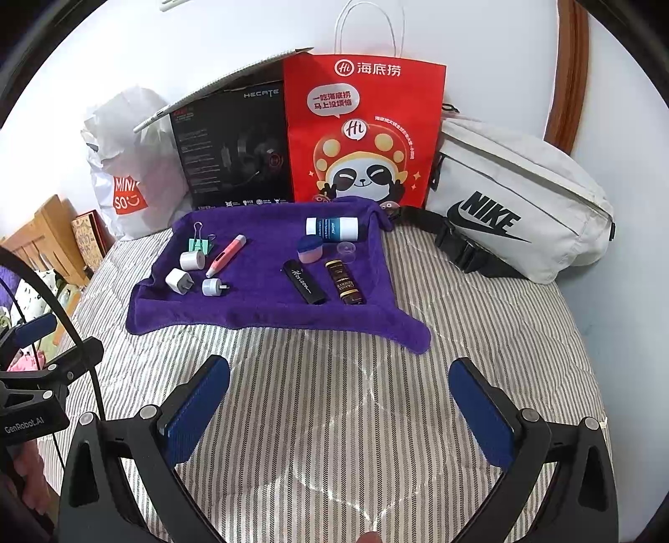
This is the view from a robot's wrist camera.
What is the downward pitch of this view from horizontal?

~46 degrees.

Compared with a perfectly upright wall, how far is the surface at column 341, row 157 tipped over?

~7 degrees.

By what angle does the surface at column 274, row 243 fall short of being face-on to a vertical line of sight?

~2 degrees.

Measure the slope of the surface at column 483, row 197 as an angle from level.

~77 degrees.

